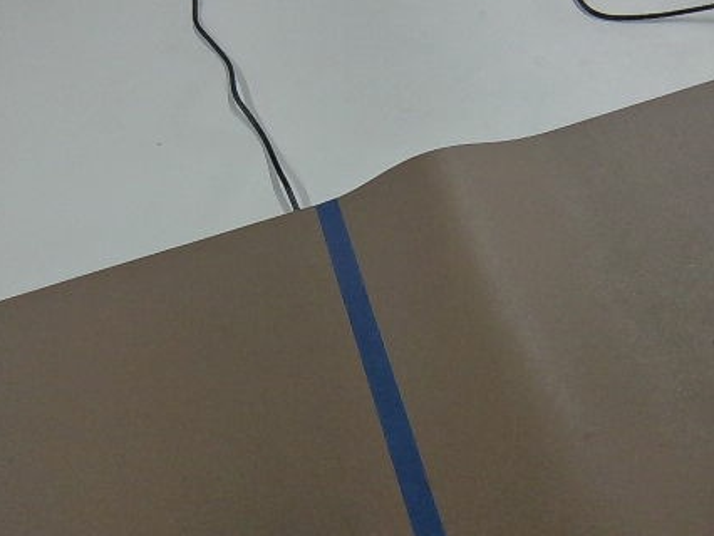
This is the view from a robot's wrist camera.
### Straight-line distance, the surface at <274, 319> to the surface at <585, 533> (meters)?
approximately 0.142 meters

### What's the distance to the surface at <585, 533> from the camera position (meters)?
approximately 0.253 meters

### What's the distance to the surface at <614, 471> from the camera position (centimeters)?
approximately 26.2 centimeters

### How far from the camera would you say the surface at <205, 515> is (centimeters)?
approximately 28.0 centimeters

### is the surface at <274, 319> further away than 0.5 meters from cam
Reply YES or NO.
NO

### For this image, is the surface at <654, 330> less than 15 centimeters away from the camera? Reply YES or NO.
NO

